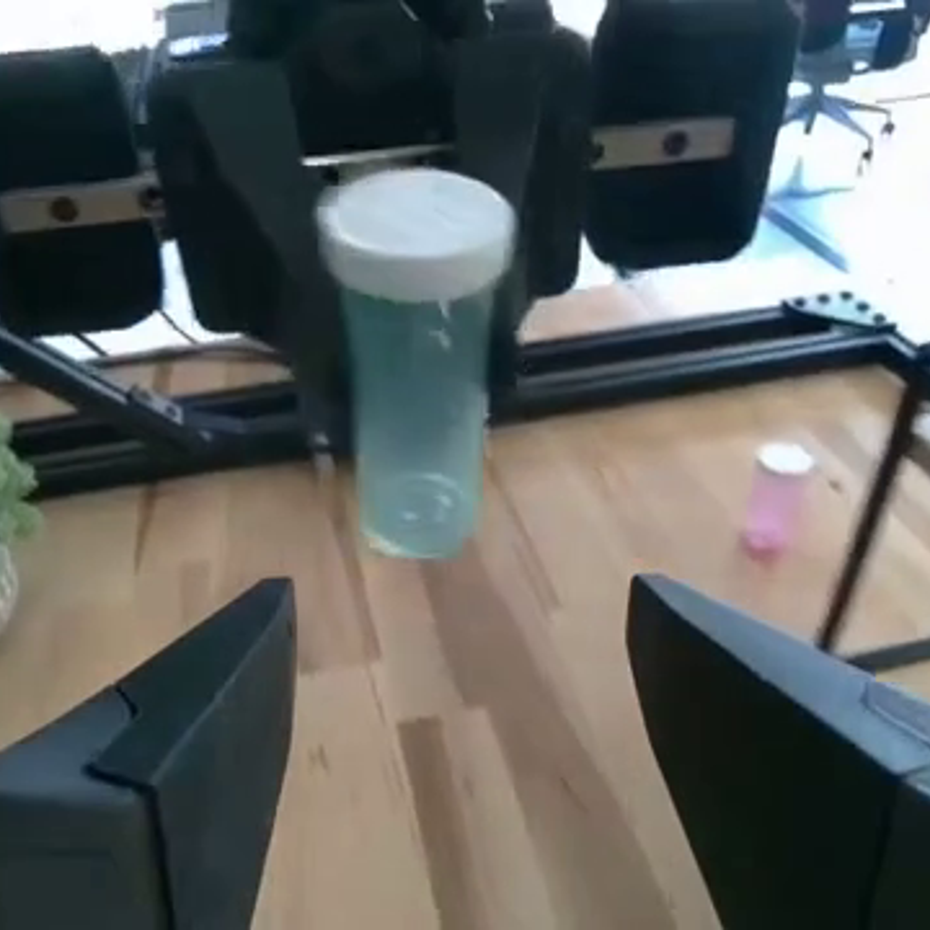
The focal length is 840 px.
**Question:** How far should the jaws open to grab the white cap located at (x=417, y=223) (mm)? Reply in plain English.
**Answer:** Best guess: 26 mm.

**Question:** Depth-wise, which is further back, the pink bottle located at (x=784, y=468) or the white cap located at (x=417, y=223)? Reply in plain English.
**Answer:** the pink bottle

**Question:** Quick check: how far is the pink bottle located at (x=784, y=468) from the white cap located at (x=417, y=223) (mm)? Reply in plain English.
**Answer:** 376 mm or so.

